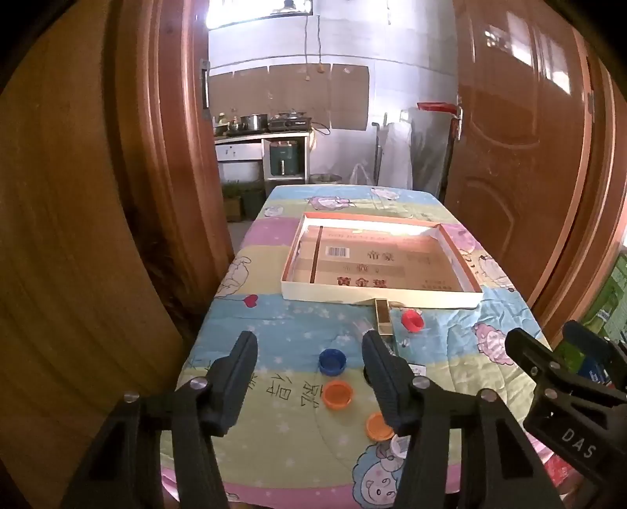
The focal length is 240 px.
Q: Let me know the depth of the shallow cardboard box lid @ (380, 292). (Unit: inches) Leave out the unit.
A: 12.1
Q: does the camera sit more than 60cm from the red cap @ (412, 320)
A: Nope
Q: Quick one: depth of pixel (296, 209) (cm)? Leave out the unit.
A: 59.4
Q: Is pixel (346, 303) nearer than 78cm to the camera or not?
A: Yep
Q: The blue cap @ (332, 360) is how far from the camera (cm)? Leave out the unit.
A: 25.7
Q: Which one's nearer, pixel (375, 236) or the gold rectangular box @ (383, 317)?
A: gold rectangular box @ (383, 317)
